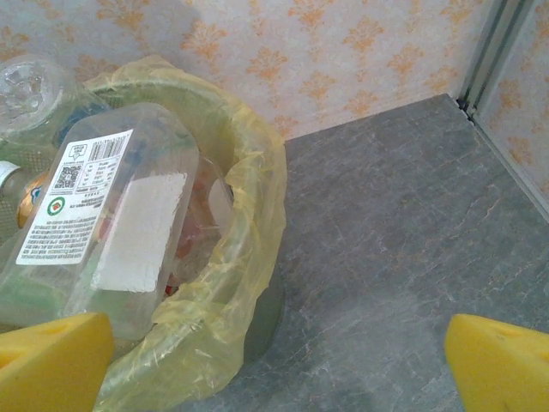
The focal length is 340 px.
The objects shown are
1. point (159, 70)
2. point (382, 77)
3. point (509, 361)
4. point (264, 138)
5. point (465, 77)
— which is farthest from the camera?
point (465, 77)

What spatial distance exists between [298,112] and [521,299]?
1.340 ft

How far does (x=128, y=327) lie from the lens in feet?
0.598

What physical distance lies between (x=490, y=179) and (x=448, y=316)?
0.730 feet

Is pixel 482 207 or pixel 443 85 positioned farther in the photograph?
pixel 443 85

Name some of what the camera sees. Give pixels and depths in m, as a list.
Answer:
- bin (258,196): 0.208 m
- white-label bottle (111,223): 0.182 m

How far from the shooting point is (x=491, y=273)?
433 mm

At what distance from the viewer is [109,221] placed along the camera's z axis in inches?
7.14

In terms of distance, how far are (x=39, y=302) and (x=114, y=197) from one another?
0.067m

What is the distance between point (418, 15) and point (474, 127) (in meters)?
0.209

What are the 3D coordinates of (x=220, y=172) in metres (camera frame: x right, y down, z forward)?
(-0.050, -0.026, 0.287)

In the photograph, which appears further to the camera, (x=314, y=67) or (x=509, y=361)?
(x=314, y=67)

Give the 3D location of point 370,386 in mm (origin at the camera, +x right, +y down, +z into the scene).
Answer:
(109, 216, 392)

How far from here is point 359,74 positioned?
525 mm

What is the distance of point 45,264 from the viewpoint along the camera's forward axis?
0.594 feet

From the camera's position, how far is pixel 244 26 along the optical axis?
421mm

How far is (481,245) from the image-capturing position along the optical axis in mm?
453

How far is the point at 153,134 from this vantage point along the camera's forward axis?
206mm
